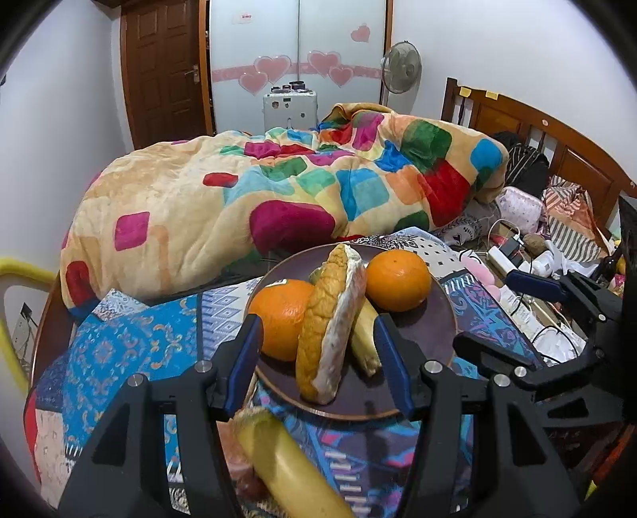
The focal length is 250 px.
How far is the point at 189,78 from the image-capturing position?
5.315 feet

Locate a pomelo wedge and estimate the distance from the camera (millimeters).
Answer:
[331, 323], 144 millimeters

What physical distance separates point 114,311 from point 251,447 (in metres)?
0.334

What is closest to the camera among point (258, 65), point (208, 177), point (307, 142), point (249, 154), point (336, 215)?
point (336, 215)

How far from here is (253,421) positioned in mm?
132

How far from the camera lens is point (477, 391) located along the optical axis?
0.201 ft

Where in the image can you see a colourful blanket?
[279,191]

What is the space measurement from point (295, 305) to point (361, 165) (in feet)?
1.689

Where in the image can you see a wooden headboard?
[557,140]

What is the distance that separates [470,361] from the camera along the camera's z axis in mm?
113

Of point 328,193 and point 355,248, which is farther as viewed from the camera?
point 328,193

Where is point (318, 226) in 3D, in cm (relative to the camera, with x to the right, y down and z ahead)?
(-0.1, -5.2, 42.8)

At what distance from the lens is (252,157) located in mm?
722

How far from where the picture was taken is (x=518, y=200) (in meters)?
0.660

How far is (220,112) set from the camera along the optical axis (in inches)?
61.19

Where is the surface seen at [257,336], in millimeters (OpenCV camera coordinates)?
(-29, 38, 110)

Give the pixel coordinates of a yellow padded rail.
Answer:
(20, 271)

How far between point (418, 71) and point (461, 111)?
1.577 feet

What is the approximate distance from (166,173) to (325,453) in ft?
2.294

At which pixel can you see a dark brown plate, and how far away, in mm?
(422,331), 208 mm

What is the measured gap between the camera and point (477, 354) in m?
0.109

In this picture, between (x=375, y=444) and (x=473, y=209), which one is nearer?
(x=375, y=444)
